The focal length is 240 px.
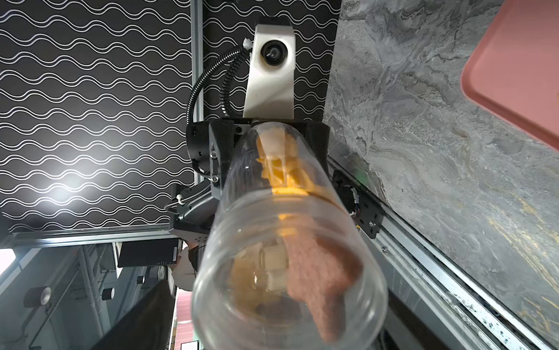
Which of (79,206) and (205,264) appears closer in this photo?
(205,264)

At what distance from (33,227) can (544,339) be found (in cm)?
108.4

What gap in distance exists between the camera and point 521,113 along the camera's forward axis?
0.922 ft

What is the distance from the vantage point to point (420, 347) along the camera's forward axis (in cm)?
6.8

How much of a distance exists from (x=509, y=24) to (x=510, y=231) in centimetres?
23.1

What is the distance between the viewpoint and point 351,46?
0.59m

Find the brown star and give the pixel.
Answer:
(319, 282)

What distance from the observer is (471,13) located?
1.065ft

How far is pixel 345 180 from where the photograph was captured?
625mm

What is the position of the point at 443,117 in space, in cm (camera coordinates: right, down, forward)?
(25.4, -8.5, 37.2)

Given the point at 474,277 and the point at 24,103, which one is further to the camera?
the point at 24,103

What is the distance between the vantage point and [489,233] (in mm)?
323

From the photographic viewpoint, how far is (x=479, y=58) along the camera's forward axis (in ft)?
1.04

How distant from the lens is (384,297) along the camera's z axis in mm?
76

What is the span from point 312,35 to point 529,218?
2.095 feet

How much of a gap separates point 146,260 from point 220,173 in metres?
0.88

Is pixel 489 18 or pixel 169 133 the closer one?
pixel 489 18

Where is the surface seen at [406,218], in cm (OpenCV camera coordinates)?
(23.4, 7.2, 45.2)
